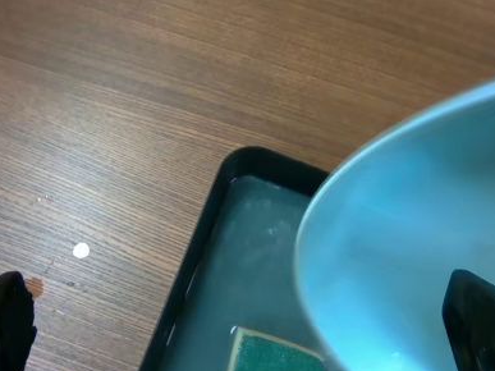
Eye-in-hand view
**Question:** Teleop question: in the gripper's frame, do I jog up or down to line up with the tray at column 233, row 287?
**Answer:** It's down.

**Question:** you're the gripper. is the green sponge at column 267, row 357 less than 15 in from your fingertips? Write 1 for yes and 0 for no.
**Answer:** 1

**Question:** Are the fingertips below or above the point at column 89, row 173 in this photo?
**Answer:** The fingertips appear below the point at column 89, row 173 in the photo.

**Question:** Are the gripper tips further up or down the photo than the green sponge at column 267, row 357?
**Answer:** In the photo, the gripper tips appear further up.

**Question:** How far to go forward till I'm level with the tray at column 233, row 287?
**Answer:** Looks like 0.148 m.

